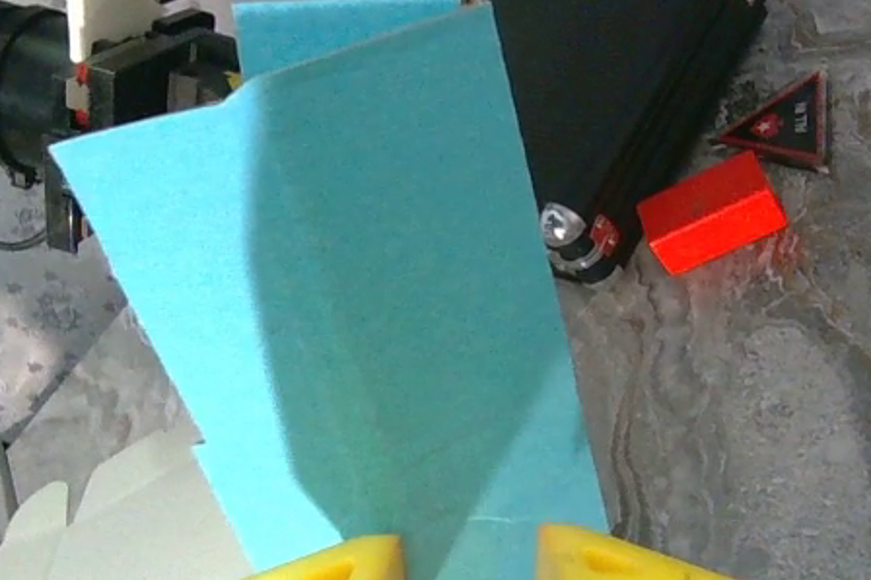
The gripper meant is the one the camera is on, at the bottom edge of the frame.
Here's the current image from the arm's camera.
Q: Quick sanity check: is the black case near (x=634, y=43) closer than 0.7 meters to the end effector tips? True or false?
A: True
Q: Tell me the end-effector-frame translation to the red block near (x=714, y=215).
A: Right: 0.117 meters / down: 0.052 meters / forward: 0.260 meters
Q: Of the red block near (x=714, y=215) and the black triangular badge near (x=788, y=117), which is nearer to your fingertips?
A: red block
